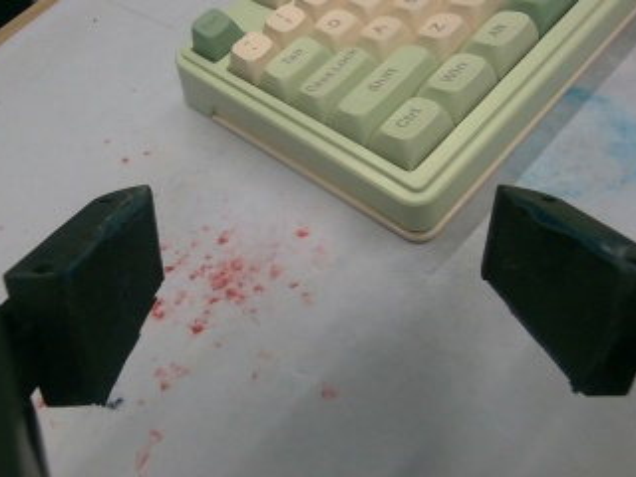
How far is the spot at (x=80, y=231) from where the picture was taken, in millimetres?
Roughly 79 mm.
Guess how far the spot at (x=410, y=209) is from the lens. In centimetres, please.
Roughly 13.2 cm.
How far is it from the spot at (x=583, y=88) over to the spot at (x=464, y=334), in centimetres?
Roughly 10.4 cm.
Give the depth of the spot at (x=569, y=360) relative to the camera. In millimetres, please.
Roughly 80 mm.
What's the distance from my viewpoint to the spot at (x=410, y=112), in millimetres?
Roughly 137 mm.
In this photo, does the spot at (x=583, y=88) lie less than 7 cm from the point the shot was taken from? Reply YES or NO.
NO.
